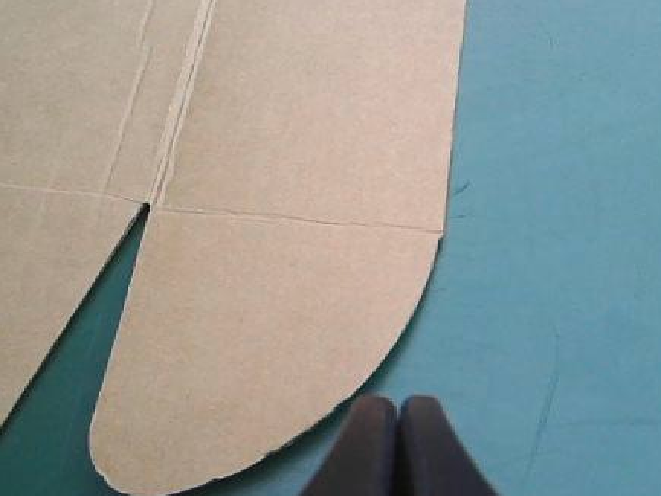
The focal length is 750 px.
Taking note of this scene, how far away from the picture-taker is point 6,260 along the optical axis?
257mm

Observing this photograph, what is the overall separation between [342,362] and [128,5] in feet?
0.542

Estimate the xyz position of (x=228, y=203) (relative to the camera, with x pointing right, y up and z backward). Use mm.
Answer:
(-34, 15, -258)

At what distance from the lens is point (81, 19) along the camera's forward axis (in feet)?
0.974

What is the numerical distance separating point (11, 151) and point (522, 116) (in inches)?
7.06

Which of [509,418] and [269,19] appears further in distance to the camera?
[269,19]

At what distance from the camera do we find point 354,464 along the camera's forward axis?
0.309 ft

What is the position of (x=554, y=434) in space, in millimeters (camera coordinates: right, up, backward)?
(66, -54, -216)

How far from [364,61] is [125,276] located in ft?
0.374

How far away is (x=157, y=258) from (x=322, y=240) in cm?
5.4

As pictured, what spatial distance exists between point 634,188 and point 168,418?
0.548ft

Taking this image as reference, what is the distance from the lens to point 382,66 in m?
0.277

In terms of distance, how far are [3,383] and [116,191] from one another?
0.232 feet

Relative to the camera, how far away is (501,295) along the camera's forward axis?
0.774 ft

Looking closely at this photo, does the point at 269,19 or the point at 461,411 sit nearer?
the point at 461,411

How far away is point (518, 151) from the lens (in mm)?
257

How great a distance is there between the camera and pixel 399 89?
0.893ft

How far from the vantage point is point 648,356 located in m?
0.224

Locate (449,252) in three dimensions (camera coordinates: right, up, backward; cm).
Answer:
(3.9, -0.1, -24.4)

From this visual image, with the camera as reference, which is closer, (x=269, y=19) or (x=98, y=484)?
(x=98, y=484)

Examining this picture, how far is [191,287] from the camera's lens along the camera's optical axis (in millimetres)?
247
